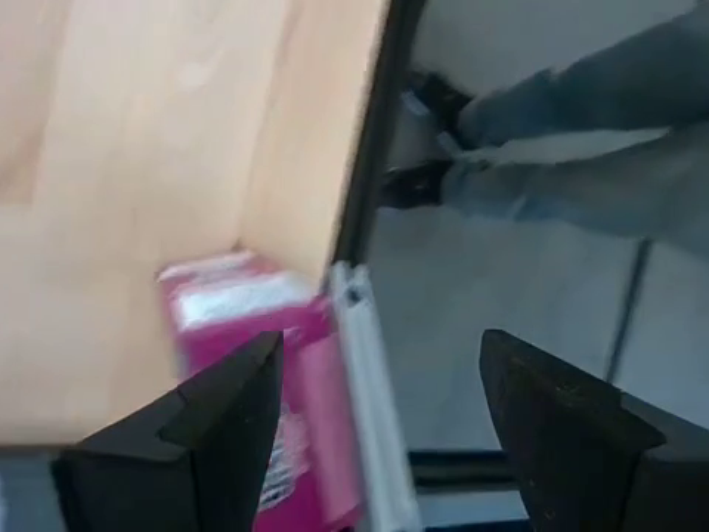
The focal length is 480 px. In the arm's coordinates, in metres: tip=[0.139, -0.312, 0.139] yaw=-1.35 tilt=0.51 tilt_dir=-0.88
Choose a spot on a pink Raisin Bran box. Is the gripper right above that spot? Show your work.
Pink Raisin Bran box: pixel (235, 297)
Going straight down, the gripper lands at: (323, 319)
Offset right in the image: about -0.023 m
Offset up in the image: about 0.006 m
Image right, in the arm's axes = (cos(yaw), sin(yaw)) = (cos(-1.35), sin(-1.35)) = (0.219, -0.976)
Image up, in the arm's axes = (-sin(yaw), cos(yaw)) = (0.976, 0.219)
Move = offset right * image right + offset up * image up = -0.023 * (0.219, -0.976) + 0.006 * (0.976, 0.219) = (0.001, 0.024) m
Goal = tip + move = (0.139, -0.312) + (0.001, 0.024) = (0.140, -0.288) m
Distance to move = sqrt(0.001^2 + 0.024^2) = 0.024 m
Lined up (within 0.02 m)? 0.024 >= 0.02, so no
